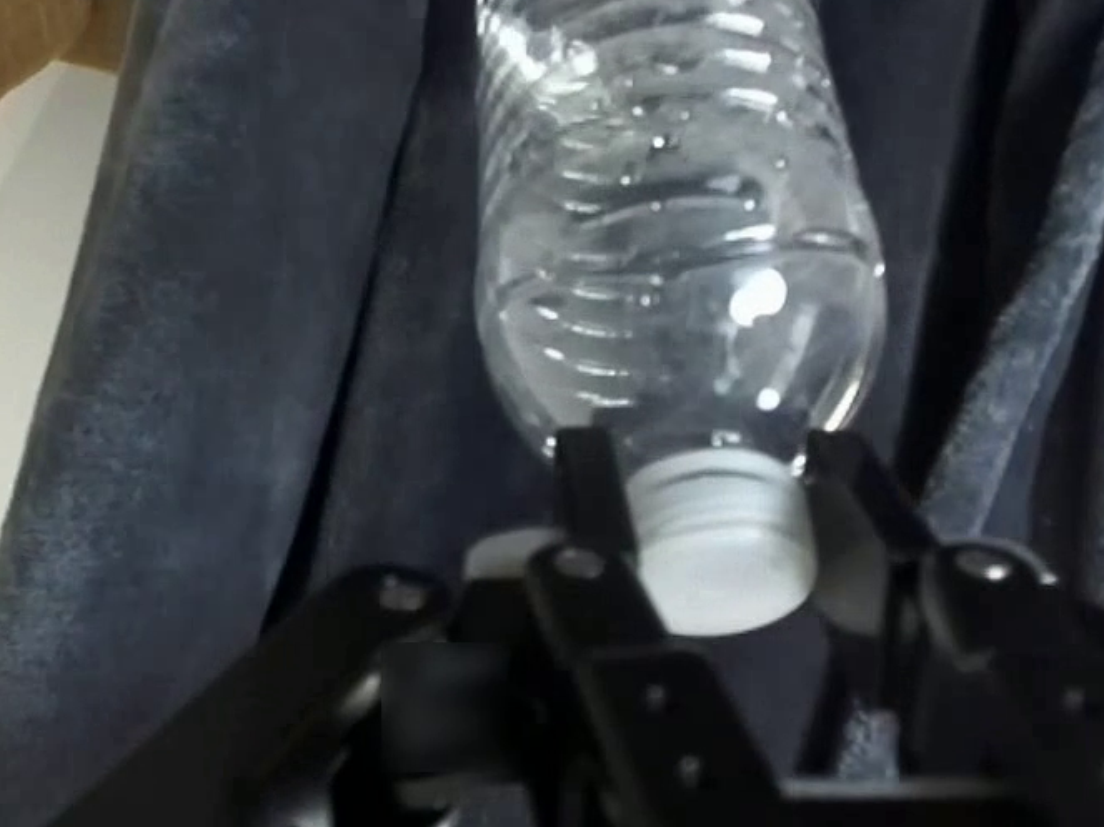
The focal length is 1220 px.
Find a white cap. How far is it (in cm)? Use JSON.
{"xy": [713, 500], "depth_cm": 15.7}
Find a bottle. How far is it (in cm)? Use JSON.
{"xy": [676, 292], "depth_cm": 17.6}
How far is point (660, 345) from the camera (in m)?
0.175
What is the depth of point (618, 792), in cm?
8.7
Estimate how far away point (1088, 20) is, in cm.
34.0
